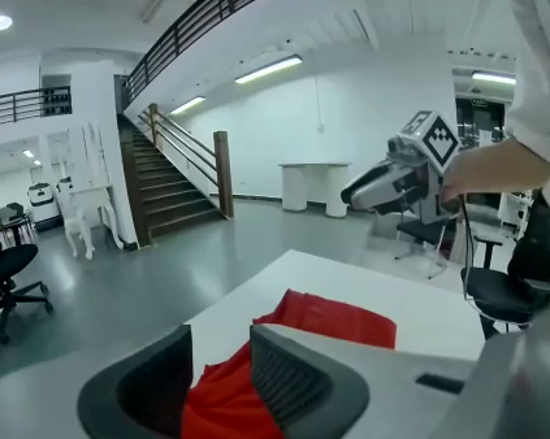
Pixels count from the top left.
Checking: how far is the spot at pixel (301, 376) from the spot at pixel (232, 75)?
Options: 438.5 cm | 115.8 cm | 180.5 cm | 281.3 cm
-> 438.5 cm
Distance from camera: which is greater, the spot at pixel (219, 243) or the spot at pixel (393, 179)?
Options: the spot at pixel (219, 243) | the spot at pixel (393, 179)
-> the spot at pixel (219, 243)
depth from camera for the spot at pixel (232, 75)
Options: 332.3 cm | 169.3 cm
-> 332.3 cm
